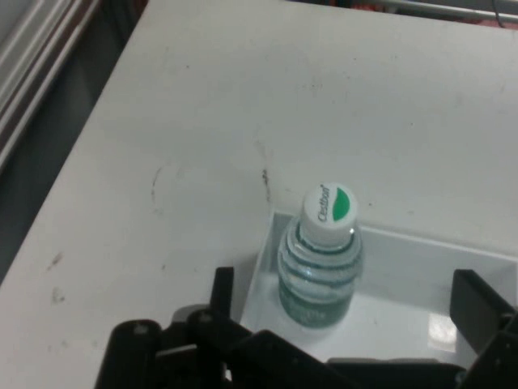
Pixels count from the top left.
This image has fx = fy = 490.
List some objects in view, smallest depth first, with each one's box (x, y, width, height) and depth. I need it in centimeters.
clear water bottle: [278, 183, 85, 145]; 30.2 cm
white plastic tray: [241, 214, 277, 153]; 43.9 cm

